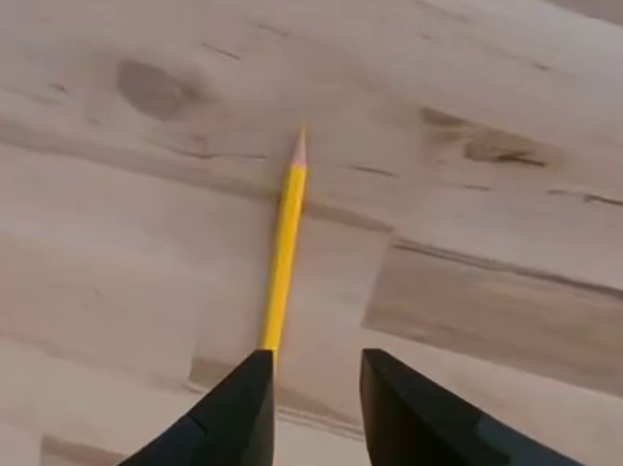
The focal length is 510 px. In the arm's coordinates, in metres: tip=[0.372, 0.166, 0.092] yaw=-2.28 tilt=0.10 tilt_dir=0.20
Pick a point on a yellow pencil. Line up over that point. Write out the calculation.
Yellow pencil: pixel (287, 222)
Spot straight below the gripper: (321, 257)
Offset right in the image ≈ -0.013 m
Offset up in the image ≈ 0.015 m
Image right, in the arm's axes = (cos(yaw), sin(yaw)) = (cos(-2.28), sin(-2.28)) = (-0.651, -0.759)
Image up, in the arm's axes = (-sin(yaw), cos(yaw)) = (0.759, -0.651)
Move = offset right × image right + offset up × image up = -0.013 × (-0.651, -0.759) + 0.015 × (0.759, -0.651) = (0.020, 0.000) m
New position = tip + move = (0.372, 0.166) + (0.020, 0.000) = (0.392, 0.166) m
Length of the move = √(0.020² + 0.000²) = 0.02000 m
Already lined up (within 0.02 m)? 0.02000 ≥ 0.02, so no
